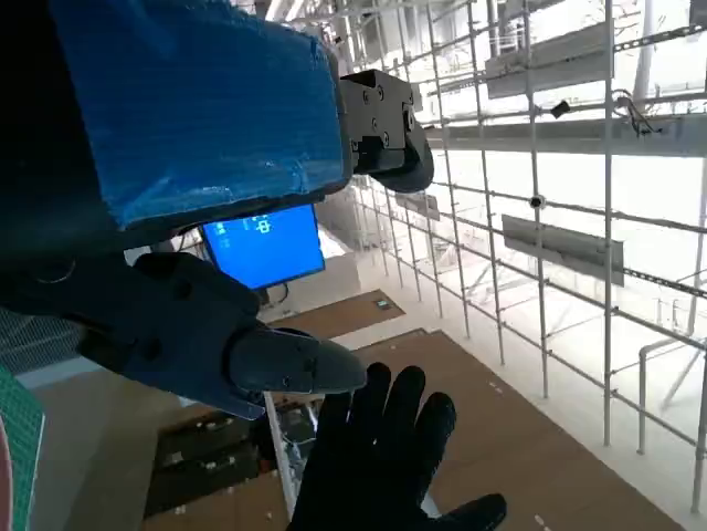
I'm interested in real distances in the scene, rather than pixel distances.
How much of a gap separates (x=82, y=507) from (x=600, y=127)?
3272 mm

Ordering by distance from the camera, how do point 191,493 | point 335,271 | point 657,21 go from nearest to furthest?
point 657,21 < point 191,493 < point 335,271

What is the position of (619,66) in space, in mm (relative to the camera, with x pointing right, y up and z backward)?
(1351, 1019, -2170)

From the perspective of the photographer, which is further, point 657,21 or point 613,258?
point 613,258

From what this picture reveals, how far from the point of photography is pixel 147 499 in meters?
2.63

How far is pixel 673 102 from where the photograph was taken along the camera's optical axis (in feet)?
6.46

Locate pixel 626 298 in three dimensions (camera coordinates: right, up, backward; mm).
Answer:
(1690, -183, -2643)

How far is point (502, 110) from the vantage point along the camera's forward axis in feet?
10.17

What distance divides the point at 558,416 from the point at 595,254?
3.563 feet

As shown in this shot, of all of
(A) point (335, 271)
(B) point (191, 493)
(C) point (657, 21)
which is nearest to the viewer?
(C) point (657, 21)

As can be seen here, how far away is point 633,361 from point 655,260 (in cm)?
71.4

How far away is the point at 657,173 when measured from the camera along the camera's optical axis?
221.2 cm

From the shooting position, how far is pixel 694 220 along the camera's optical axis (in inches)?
82.99

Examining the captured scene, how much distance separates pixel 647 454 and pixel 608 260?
113.3 cm

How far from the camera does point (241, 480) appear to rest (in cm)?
265.7

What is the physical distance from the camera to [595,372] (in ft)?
9.86

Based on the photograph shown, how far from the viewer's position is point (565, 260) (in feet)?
9.87

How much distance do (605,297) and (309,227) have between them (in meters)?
2.21

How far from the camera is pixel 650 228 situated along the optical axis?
2353 mm

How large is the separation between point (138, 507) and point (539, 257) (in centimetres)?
314.1

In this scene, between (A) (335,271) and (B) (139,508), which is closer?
(B) (139,508)

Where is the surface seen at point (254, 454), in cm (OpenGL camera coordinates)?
(-64.5, -122.7, -285.4)
